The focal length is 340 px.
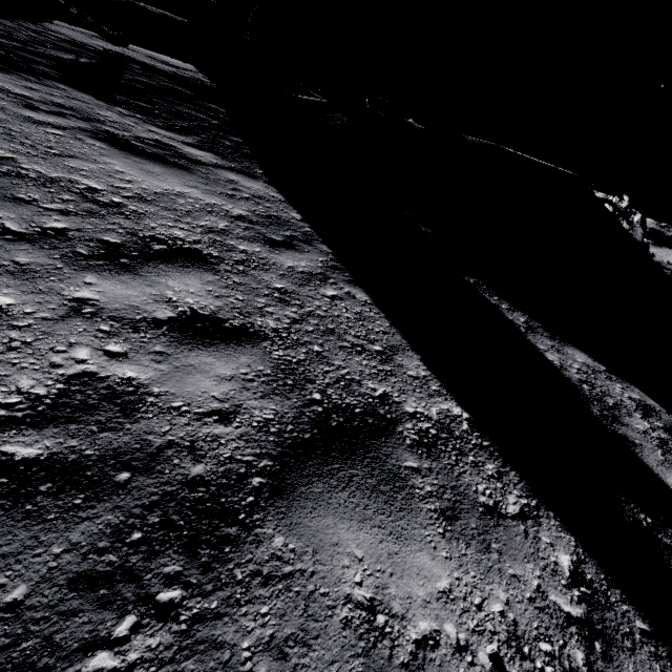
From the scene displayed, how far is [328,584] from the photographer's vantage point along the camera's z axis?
137cm

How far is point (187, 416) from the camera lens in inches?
68.1

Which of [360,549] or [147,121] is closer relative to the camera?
[360,549]

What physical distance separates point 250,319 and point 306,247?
6.44 ft

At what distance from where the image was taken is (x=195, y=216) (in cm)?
374

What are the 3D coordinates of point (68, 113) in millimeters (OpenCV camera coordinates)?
(-4073, -3385, 5121)

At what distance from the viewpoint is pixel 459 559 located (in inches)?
65.9

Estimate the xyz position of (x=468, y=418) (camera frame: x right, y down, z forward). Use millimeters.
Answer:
(1054, 654, 2666)

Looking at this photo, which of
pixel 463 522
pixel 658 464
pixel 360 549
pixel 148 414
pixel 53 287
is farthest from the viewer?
pixel 658 464

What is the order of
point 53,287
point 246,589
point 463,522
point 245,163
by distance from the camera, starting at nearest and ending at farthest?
point 246,589, point 463,522, point 53,287, point 245,163

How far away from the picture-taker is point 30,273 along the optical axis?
6.94ft

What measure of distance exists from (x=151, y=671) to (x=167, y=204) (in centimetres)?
389

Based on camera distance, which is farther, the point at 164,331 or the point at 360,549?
the point at 164,331

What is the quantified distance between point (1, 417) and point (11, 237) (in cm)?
160

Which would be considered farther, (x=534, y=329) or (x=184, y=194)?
(x=534, y=329)

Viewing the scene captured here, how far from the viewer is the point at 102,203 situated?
10.4 ft

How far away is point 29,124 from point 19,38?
7.57 meters

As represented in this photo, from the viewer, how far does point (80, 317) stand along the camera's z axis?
6.50 ft

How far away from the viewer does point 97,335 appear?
192 cm

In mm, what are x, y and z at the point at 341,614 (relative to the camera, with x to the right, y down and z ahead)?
(22, 1082, 1304)

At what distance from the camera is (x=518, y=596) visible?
1633 millimetres

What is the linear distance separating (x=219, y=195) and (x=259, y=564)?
14.8 feet

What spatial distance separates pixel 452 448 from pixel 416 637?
1.16m
